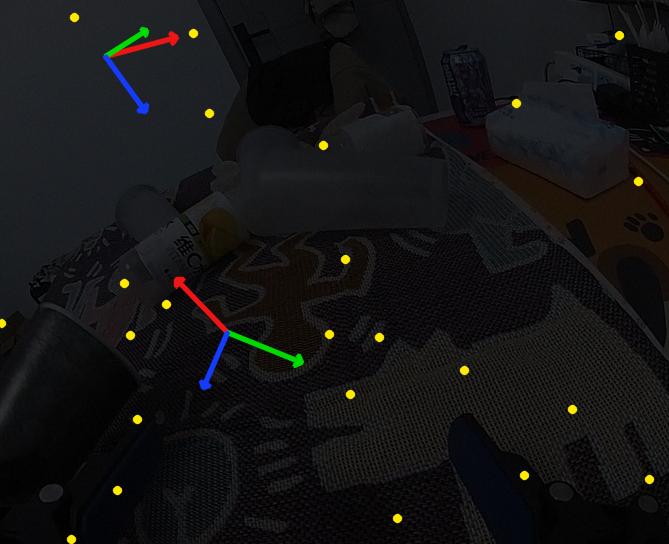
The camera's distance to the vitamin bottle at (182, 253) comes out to 32 cm.
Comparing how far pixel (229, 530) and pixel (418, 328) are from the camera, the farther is pixel (418, 328).
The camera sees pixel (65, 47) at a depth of 115 cm.
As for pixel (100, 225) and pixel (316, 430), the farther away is pixel (100, 225).
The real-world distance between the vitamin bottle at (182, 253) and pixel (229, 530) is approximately 25 cm.
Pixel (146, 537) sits 14 cm from the camera.
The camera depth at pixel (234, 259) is 36 cm.
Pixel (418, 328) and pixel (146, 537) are 21 cm apart.
